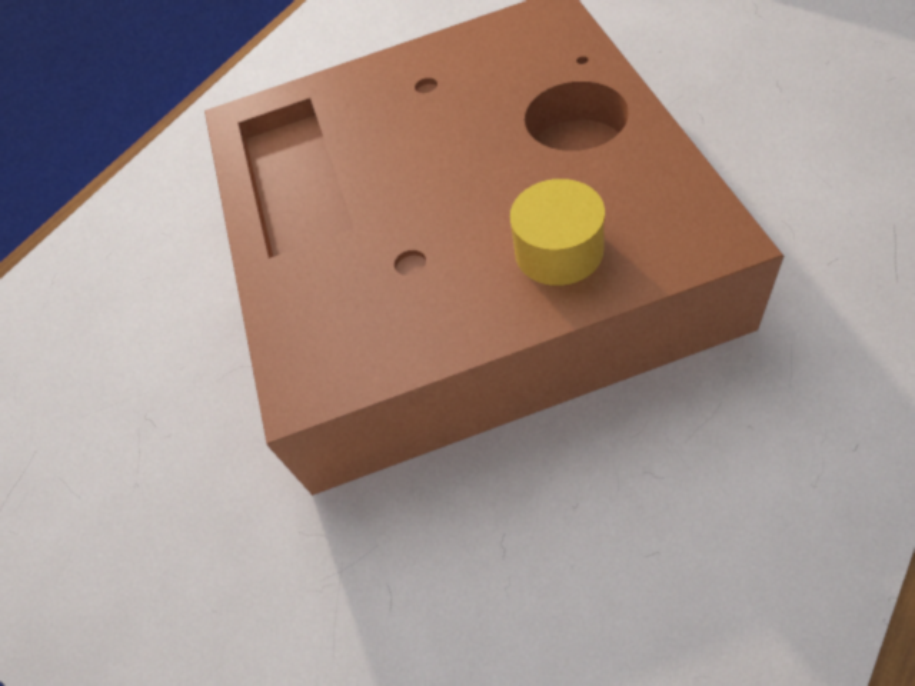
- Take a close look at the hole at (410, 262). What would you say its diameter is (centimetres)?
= 1.1
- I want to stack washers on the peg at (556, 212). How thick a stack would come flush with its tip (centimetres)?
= 1.8
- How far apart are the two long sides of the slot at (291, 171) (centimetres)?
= 3.2
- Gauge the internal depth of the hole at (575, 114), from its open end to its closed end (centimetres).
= 1.9
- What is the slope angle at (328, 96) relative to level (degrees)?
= 0
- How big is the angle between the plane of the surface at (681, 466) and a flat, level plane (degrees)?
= 0
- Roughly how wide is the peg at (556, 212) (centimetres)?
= 2.9
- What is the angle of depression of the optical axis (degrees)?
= 56
